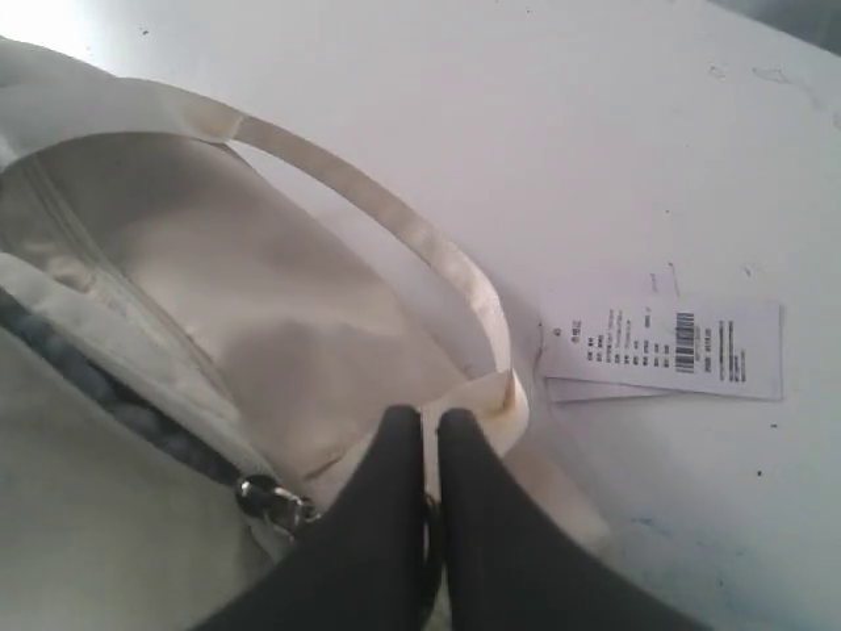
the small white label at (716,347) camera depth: 30.8 centimetres
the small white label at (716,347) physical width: 4.4 centimetres
